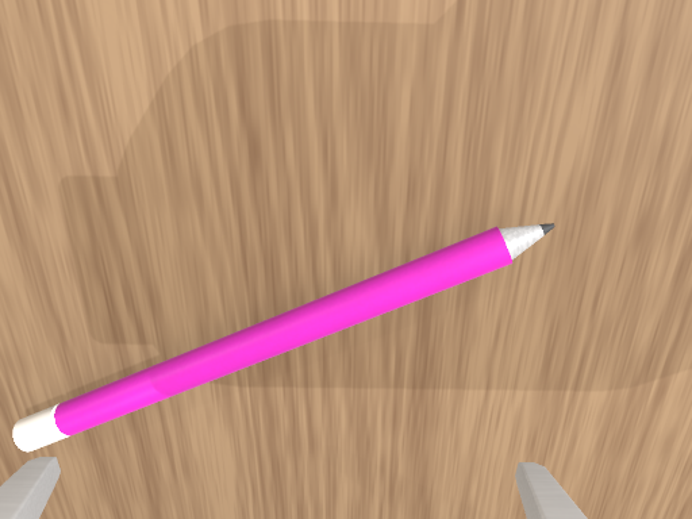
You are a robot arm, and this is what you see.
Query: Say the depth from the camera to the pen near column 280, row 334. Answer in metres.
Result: 0.105 metres
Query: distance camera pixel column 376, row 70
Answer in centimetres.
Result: 9.1 centimetres
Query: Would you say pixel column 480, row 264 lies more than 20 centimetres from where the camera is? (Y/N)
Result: N
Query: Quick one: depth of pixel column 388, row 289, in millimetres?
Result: 101 millimetres
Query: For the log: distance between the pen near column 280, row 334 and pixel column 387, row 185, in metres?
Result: 0.034 metres
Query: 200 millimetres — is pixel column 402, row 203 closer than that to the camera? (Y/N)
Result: Y
